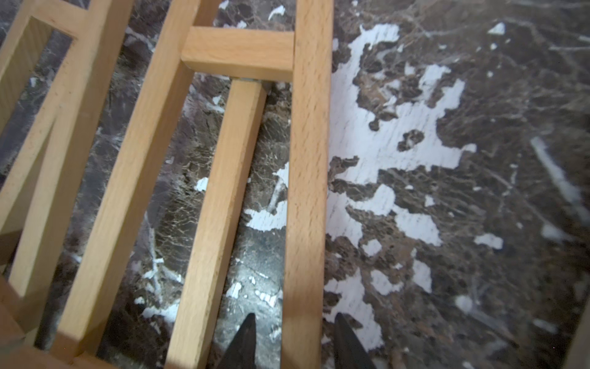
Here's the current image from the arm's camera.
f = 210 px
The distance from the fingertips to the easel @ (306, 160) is 6.1 cm.
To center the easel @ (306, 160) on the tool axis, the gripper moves 0.6 cm right and 5.5 cm up.
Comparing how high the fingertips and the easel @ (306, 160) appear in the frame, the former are lower.
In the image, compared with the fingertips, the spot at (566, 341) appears lower.
